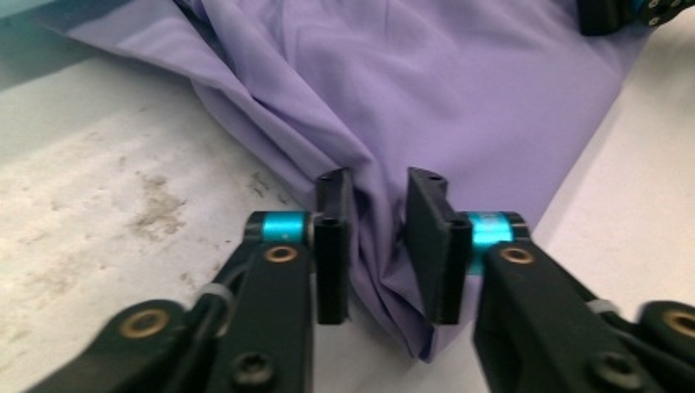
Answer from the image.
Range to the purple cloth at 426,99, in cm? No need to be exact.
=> 13 cm
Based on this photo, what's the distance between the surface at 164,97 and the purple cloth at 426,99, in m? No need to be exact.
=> 0.10 m
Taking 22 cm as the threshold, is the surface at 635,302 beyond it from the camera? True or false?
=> false
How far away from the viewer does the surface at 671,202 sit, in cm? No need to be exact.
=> 14 cm
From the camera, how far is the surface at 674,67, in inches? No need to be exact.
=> 7 in
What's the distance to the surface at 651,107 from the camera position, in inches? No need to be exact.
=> 6 in
